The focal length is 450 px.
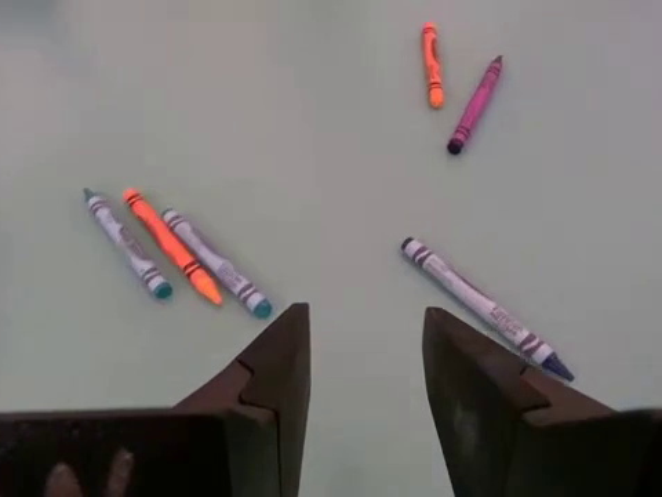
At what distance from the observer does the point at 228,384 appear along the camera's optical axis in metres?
0.066

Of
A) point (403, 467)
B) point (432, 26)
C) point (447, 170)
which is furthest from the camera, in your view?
point (432, 26)

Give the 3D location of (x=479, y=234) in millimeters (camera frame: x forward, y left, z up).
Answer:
(219, -72, 7)

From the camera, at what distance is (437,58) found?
296 mm

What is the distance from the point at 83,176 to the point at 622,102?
32.3cm

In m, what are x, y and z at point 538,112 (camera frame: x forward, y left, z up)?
(0.263, -0.122, 0.080)

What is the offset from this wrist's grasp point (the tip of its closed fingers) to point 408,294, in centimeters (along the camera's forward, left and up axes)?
(9.5, -2.6, -0.2)

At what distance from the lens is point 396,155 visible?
9.98 inches

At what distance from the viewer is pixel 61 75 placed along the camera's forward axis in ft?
1.055

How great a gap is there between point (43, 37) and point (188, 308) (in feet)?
0.950

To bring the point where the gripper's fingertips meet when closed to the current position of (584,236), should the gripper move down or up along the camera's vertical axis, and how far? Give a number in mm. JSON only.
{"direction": "up", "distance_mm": 25}

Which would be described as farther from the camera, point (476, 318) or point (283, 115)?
point (283, 115)

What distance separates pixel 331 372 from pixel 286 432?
11.6 cm

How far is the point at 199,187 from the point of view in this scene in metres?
0.252

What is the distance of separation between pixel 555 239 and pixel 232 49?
0.251 m

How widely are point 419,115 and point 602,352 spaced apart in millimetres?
162

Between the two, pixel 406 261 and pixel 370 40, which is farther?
pixel 370 40

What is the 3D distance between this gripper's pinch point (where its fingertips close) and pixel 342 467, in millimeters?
85

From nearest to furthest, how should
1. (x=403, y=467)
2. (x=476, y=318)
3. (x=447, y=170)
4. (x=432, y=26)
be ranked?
1. (x=403, y=467)
2. (x=476, y=318)
3. (x=447, y=170)
4. (x=432, y=26)

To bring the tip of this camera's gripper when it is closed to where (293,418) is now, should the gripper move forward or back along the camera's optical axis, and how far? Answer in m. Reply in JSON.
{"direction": "back", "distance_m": 0.030}

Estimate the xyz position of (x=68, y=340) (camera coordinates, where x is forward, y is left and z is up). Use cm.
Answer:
(20.6, 12.2, -4.3)

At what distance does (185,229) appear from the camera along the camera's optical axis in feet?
0.759

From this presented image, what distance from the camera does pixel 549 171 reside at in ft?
0.781

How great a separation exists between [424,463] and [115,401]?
0.424 feet

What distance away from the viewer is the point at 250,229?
232mm

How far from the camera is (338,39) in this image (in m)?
0.318

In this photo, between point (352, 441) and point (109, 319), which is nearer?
point (352, 441)
